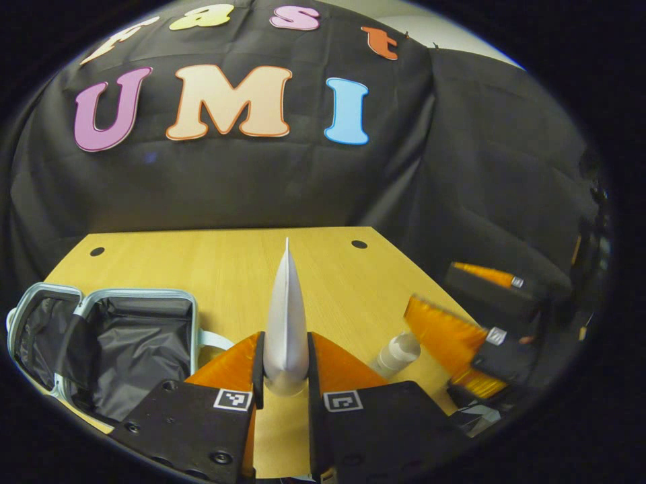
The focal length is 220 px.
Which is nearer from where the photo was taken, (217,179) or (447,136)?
(217,179)

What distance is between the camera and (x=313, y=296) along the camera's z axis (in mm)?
430

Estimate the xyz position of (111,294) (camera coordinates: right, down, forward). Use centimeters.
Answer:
(-34.4, 9.9, 21.5)

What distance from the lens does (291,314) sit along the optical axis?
10.4 cm

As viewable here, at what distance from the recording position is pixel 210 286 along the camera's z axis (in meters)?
0.40

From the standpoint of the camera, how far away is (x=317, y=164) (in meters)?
0.63

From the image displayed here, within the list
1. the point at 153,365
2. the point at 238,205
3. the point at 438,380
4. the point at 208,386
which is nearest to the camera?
the point at 208,386

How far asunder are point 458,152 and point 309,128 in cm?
61.9

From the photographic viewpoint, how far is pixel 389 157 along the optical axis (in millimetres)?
717

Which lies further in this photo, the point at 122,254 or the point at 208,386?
the point at 122,254

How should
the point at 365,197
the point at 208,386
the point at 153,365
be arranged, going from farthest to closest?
1. the point at 365,197
2. the point at 153,365
3. the point at 208,386

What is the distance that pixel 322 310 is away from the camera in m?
0.40

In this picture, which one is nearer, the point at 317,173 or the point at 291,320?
the point at 291,320

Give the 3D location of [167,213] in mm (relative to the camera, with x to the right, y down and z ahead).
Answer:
(-460, -102, 519)

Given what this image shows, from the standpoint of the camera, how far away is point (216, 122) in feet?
1.43

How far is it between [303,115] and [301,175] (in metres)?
0.21

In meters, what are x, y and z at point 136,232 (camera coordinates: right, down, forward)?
(-0.596, -0.038, 0.502)

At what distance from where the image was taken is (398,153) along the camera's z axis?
2.367 feet

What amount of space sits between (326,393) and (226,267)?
45.8cm

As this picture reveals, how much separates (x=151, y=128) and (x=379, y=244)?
0.80 meters

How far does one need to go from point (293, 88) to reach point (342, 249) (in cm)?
56.7

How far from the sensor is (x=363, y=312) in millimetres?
409

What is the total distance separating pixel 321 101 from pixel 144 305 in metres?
0.72
